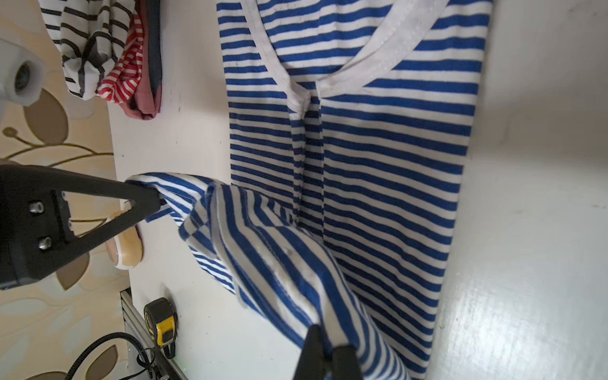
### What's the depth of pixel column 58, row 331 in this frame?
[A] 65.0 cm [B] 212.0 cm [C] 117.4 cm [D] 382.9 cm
[A] 65.0 cm

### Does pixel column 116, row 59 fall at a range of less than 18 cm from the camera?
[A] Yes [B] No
[B] No

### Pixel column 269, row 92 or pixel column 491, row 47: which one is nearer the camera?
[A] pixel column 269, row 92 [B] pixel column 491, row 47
[B] pixel column 491, row 47

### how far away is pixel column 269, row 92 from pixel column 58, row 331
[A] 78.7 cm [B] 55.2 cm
[A] 78.7 cm

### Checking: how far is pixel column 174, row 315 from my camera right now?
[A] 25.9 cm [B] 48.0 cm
[B] 48.0 cm

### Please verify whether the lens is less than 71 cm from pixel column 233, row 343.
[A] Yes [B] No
[A] Yes

